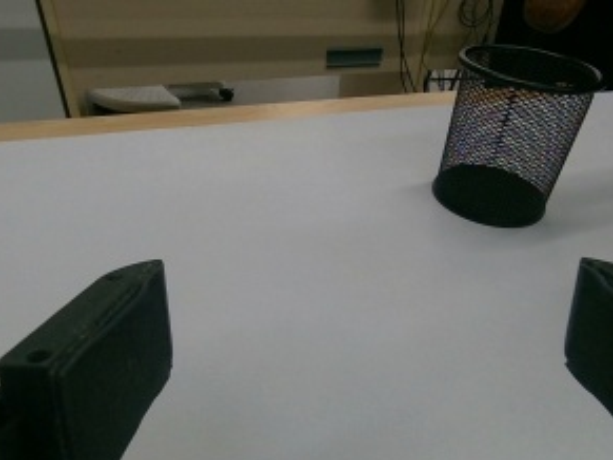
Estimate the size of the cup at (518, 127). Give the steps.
Actual size ≈ 12.8 cm
Endpoints: (498, 226), (535, 49)
Size in pixels = sqrt((535 - 498)^2 + (226 - 49)^2) = 181 px
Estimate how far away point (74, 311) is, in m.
0.07
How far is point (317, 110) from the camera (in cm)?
51.6
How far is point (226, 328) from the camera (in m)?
0.22
